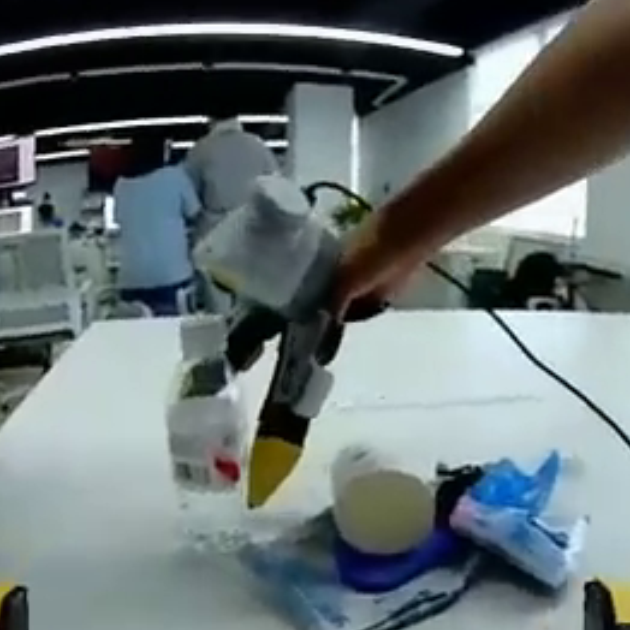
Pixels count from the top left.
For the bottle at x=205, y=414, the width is 5.4 centimeters.
